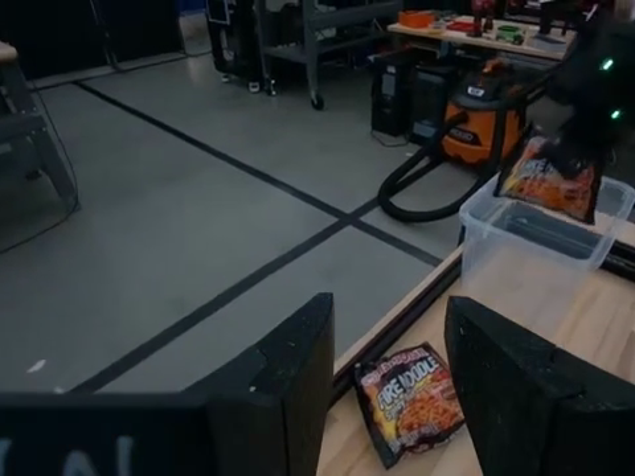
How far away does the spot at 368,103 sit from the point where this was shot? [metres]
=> 3.72 m.
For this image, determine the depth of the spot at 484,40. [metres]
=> 2.61 m.
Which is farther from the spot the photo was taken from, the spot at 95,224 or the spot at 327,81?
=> The spot at 327,81.
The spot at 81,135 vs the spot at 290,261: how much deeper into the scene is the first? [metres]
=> 1.25 m.
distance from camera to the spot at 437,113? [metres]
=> 2.84 m.
